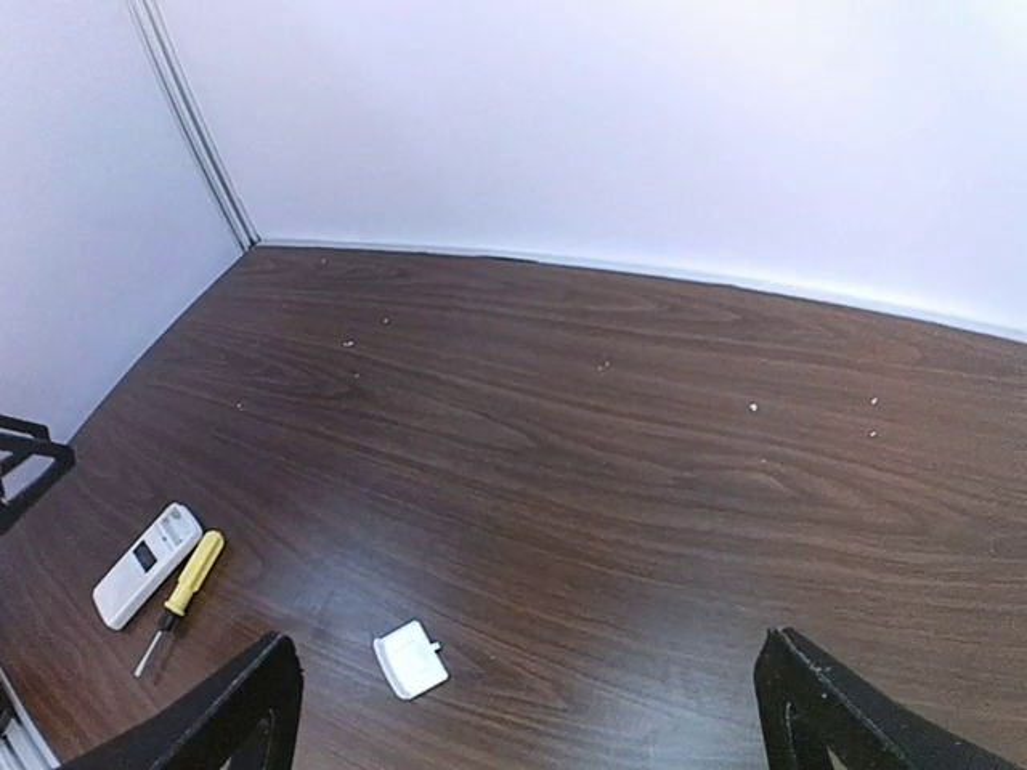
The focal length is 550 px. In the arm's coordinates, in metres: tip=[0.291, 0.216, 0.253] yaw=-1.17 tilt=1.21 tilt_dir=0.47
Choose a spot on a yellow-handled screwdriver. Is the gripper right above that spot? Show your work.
Yellow-handled screwdriver: at (201, 562)
Spot straight below the gripper: (606, 766)
Gap right in the image ≈ -0.322 m
Gap up in the image ≈ 0.142 m
Image right, in the arm's axes = (cos(yaw), sin(yaw)) = (cos(-1.17), sin(-1.17)) = (0.390, -0.921)
Image up, in the arm's axes = (-sin(yaw), cos(yaw)) = (0.921, 0.390)
Move = gap right · image right + gap up · image up = -0.322 · (0.390, -0.921) + 0.142 · (0.921, 0.390) = (0.005, 0.352) m
New position = tip + move = (0.291, 0.216) + (0.005, 0.352) = (0.296, 0.568) m
Distance to move = √(0.005² + 0.352²) = 0.352 m
Lined up (within 0.02 m)? 0.352 ≥ 0.02, so no
